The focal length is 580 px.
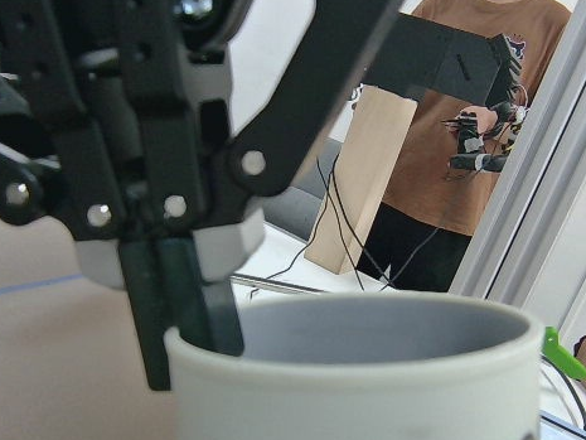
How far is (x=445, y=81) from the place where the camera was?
1113 millimetres

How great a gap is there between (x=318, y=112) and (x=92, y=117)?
4.9 centimetres

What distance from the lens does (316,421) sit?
94 millimetres

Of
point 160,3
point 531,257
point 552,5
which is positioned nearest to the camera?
point 160,3

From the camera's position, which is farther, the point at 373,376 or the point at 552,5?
the point at 552,5

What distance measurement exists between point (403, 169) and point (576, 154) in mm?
1135

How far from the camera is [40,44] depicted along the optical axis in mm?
116

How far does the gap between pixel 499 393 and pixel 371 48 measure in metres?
0.066

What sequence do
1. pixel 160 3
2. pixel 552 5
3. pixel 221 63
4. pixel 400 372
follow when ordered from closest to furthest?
pixel 400 372, pixel 160 3, pixel 221 63, pixel 552 5

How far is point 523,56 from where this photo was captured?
1.500 m

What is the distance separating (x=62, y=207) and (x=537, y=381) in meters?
0.107

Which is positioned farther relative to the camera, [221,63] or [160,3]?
[221,63]

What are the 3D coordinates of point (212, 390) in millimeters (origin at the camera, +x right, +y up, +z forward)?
(-15, -31, 106)

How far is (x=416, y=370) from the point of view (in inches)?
3.52

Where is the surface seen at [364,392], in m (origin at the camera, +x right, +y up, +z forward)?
(0.011, -0.027, 0.089)

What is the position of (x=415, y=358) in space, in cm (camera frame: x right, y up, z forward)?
(3.5, -4.0, 16.6)

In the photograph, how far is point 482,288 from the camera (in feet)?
1.615

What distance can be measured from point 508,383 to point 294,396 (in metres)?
0.036

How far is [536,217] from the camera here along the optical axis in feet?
1.535

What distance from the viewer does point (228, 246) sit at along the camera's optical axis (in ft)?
0.418

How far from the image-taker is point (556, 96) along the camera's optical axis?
45.5 cm

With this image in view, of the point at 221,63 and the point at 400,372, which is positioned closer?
the point at 400,372

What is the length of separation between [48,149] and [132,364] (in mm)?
425
